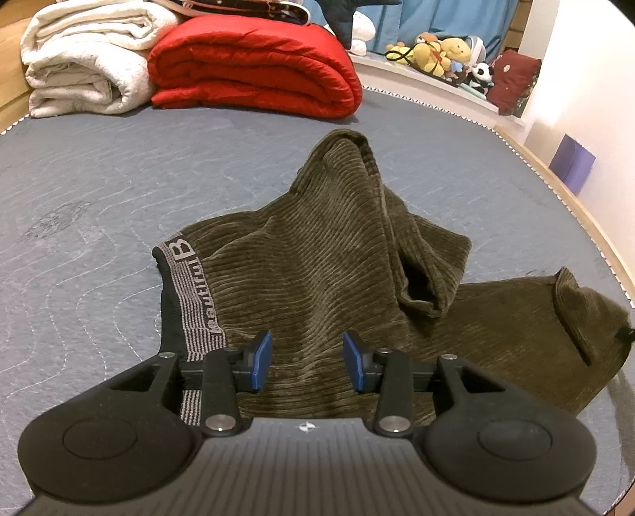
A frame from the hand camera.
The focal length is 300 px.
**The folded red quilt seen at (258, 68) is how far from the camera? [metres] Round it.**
0.55 metres

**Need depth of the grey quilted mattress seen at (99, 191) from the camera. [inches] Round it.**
14 inches

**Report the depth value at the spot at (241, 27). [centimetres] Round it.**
47 centimetres

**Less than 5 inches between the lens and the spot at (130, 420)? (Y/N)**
Y

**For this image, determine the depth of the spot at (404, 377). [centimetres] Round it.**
8 centimetres

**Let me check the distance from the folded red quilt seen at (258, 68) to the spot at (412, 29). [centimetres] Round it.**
127 centimetres

